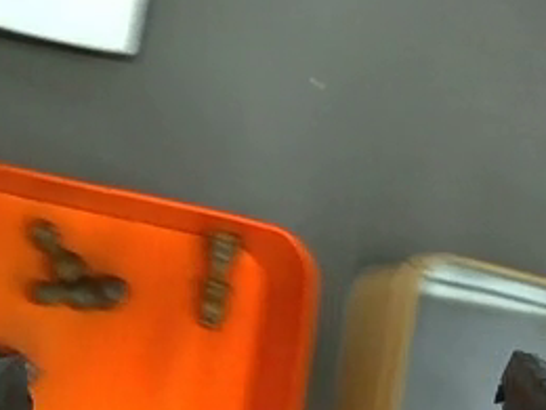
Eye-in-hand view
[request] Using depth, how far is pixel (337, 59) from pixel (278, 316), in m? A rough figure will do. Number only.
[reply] 0.14
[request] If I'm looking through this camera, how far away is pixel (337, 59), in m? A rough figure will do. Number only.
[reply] 0.42
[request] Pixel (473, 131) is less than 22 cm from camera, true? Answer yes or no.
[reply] no
